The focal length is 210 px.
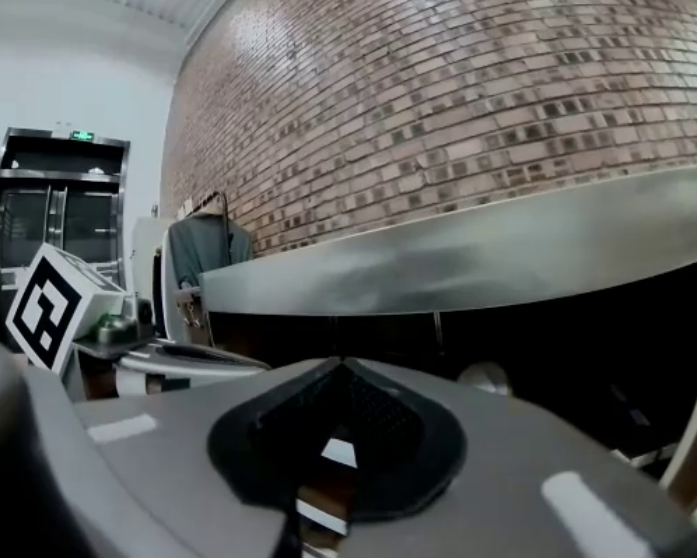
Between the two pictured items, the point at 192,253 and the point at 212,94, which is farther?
the point at 212,94

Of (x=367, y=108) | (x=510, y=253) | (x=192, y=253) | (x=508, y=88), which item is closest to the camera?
(x=510, y=253)

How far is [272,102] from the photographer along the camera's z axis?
93.1cm

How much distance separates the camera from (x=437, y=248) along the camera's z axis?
0.163 metres

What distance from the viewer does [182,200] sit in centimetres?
175.4

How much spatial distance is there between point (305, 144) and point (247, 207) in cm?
52.5

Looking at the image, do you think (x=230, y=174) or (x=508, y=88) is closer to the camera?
(x=508, y=88)

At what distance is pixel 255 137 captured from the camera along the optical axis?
1.029 metres

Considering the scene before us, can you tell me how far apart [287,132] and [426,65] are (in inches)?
27.72

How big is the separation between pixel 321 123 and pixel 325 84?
0.216m

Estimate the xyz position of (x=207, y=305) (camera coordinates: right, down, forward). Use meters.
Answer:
(-0.285, 0.059, 0.388)

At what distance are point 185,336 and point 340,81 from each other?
1.252 meters

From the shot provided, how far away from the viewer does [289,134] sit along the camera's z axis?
0.890 m

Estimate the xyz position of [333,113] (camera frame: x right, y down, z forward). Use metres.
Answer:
(-0.062, -0.702, 0.747)

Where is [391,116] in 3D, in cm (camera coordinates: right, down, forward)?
(15.8, -58.6, 63.3)

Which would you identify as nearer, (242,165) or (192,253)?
(192,253)

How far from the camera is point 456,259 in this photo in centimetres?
15.7

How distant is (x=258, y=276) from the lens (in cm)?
28.3

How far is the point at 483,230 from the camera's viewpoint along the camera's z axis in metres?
0.143

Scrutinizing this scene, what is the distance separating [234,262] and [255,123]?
865 mm

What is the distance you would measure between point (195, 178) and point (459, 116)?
2.069 meters

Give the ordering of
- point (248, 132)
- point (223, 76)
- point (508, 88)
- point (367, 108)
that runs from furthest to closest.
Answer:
1. point (223, 76)
2. point (248, 132)
3. point (367, 108)
4. point (508, 88)

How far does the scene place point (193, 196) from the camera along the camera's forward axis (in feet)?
5.151
